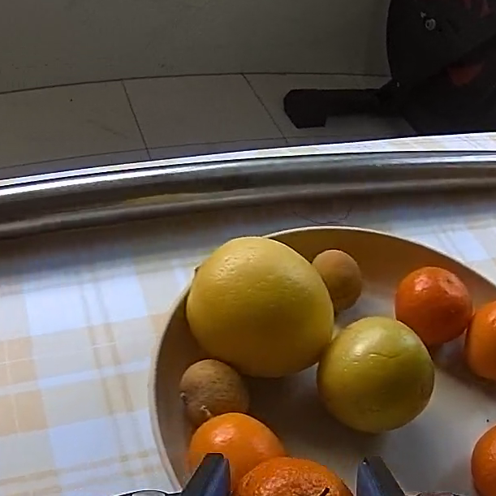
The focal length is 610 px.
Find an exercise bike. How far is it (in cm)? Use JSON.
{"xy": [487, 13], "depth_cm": 100.6}
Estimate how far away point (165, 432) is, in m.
0.214
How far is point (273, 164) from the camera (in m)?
0.332
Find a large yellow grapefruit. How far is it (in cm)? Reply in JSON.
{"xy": [260, 307], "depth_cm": 23.2}
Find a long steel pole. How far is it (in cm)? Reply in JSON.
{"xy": [138, 194], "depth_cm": 30.3}
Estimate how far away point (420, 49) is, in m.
1.178
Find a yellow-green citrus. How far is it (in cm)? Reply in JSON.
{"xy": [375, 373], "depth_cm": 22.8}
